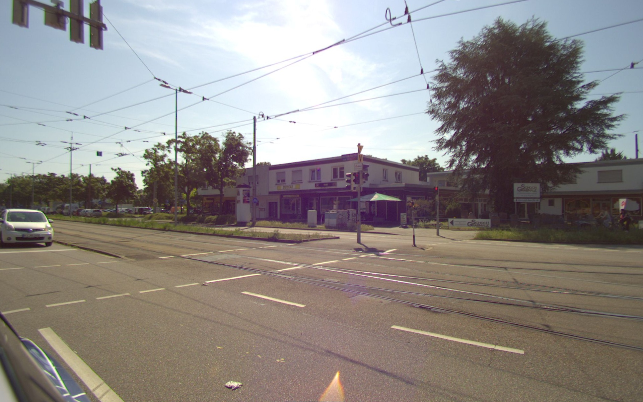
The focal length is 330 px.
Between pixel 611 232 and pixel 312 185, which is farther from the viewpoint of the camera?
pixel 312 185

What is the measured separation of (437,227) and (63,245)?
23.4 metres

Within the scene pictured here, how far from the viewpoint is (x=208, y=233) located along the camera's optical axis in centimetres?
1997

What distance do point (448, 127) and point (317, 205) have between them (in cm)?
1726

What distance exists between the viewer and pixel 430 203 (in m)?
31.1

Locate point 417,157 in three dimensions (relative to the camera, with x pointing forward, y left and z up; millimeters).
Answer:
(60394, -18183, 7413)

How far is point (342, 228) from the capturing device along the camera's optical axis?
1076 inches

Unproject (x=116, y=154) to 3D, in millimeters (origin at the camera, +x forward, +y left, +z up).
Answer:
(24731, 14833, 3232)

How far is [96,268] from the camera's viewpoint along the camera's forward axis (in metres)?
8.48

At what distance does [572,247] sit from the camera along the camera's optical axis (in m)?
15.4

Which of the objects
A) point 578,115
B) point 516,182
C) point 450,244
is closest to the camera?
point 450,244

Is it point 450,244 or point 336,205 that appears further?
point 336,205

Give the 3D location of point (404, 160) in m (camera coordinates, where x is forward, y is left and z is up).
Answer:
(59.92, -15.71, 6.89)

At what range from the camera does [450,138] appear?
110 ft

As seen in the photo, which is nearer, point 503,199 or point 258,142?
point 503,199

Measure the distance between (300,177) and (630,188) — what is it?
35984 mm

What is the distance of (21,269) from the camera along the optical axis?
319 inches

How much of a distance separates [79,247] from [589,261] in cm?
1830

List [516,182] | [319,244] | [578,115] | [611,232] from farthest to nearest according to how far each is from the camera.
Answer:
[516,182]
[578,115]
[611,232]
[319,244]

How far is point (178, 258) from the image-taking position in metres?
10.9

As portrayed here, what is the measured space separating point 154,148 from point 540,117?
41858mm

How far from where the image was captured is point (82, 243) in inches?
608

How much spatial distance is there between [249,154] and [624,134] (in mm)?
34784
